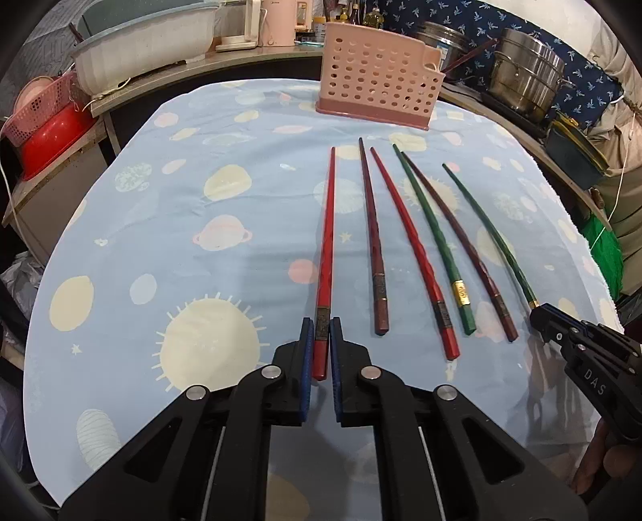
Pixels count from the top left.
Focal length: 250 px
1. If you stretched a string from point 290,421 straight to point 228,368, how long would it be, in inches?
about 2.8 in
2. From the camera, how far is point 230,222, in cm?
about 18.0 cm
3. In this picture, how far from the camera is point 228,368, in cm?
about 11.9 cm
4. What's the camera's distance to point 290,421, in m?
about 0.061 m
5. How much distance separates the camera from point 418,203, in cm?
about 21.7 cm
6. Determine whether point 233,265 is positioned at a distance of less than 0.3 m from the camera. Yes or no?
yes
